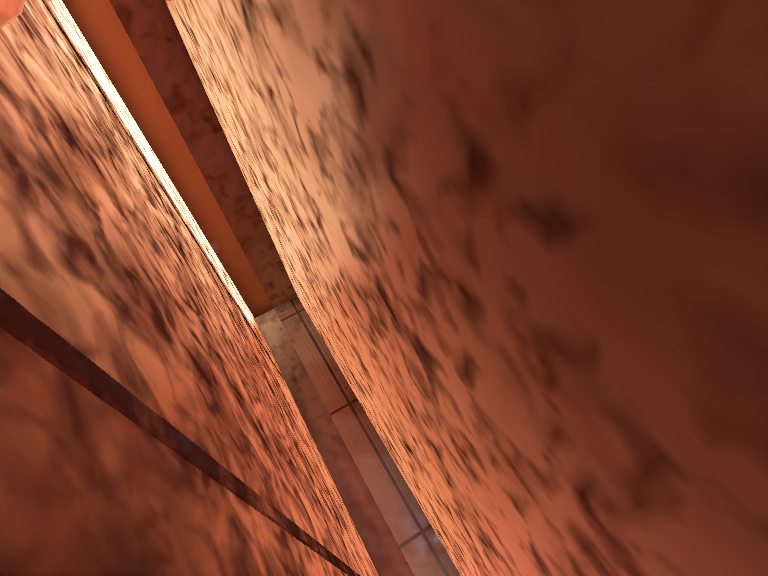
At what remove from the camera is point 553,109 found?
0.311ft

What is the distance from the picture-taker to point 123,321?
0.657 feet

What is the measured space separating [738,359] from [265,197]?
0.720 meters

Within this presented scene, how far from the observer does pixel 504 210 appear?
0.129 metres

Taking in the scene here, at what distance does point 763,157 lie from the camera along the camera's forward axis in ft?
0.210

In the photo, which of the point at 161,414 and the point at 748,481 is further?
the point at 161,414

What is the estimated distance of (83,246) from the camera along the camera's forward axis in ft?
0.656

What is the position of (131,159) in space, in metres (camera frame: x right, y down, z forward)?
(-0.263, -0.134, 0.490)

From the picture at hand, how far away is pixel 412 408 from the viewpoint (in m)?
0.431

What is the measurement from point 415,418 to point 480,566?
8.80 inches

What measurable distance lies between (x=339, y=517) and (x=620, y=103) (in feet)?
2.345

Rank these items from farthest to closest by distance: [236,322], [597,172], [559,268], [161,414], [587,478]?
[236,322] > [161,414] > [587,478] > [559,268] > [597,172]

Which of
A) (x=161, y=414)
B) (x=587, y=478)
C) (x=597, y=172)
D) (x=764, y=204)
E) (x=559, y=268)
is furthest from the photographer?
(x=161, y=414)

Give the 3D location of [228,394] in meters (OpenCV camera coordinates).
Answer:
(-0.114, 0.078, 0.344)

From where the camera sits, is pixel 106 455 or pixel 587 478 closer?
pixel 106 455

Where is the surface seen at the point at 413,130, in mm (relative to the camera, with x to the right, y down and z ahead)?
(10, -52, 156)

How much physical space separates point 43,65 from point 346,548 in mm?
560

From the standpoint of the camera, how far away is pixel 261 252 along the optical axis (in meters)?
1.094

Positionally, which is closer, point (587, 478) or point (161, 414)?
point (587, 478)

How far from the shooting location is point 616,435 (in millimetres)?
133

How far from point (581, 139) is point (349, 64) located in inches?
4.55

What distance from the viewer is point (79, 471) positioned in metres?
0.113

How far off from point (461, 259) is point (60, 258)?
0.144 metres
